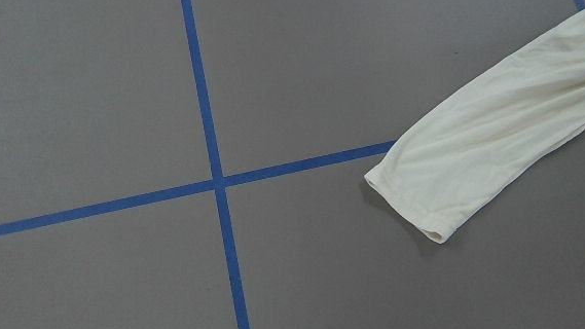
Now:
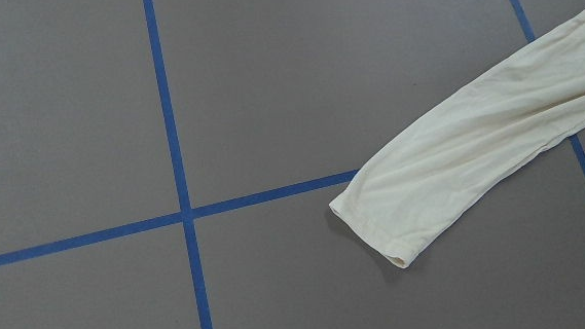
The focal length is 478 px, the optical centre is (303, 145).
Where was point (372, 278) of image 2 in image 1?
[407, 252]
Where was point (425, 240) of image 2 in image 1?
[463, 214]
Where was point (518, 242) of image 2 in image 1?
[560, 219]
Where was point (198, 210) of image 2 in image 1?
[231, 178]
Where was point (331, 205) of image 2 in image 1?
[366, 176]
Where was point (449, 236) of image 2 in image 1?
[488, 212]
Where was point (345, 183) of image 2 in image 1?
[382, 155]
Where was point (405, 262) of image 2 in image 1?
[442, 237]
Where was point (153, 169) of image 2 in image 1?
[185, 135]
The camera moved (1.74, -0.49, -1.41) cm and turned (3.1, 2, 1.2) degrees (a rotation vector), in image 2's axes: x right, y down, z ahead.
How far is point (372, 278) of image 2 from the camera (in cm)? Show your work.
In image 1: (407, 252)
Lens distortion: small
With the camera's turn undone = (407, 252) rotated by (-3.1, -2, -1.2) degrees = (393, 277)
Parallax in x = 393 - 372 = 21 px
Pixels from centre = 393 - 303 = 90 px
Depth = (focal length * move right - pixels from centre * move ahead) / parallax = (478 * 1.74 - 90 * (-1.41)) / 21 = (831.72 - (-126.9)) / 21 = 958.62 / 21 = 45.6 cm
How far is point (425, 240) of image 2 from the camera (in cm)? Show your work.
In image 1: (463, 214)
Lens distortion: small
With the camera's turn undone = (463, 214) rotated by (-3.1, -2, -1.2) degrees = (448, 237)
Parallax in x = 448 - 425 = 23 px
Pixels from centre = 448 - 303 = 145 px
Depth = (focal length * move right - pixels from centre * move ahead) / parallax = (478 * 1.74 - 145 * (-1.41)) / 23 = (831.72 - (-204.45)) / 23 = 1036.17 / 23 = 45.1 cm
